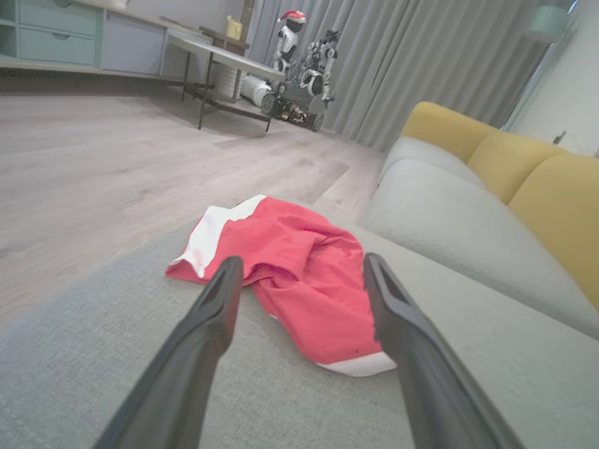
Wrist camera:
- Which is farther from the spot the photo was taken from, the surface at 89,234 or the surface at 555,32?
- The surface at 555,32.
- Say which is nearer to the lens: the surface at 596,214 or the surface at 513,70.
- The surface at 596,214.
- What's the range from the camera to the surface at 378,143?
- ~3.73 m.
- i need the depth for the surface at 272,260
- ~0.27 m.
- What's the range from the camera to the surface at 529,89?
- ~3.00 m.
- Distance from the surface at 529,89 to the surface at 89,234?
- ~3.86 m.
